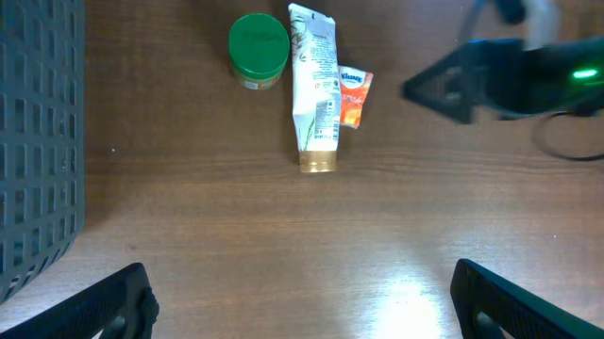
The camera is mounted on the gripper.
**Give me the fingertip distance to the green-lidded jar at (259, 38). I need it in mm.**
296

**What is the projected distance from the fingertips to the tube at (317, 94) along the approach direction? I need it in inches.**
12.4

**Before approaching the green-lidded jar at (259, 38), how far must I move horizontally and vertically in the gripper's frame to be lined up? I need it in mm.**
47 left, 55 up

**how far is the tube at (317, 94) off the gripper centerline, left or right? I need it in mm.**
18 right

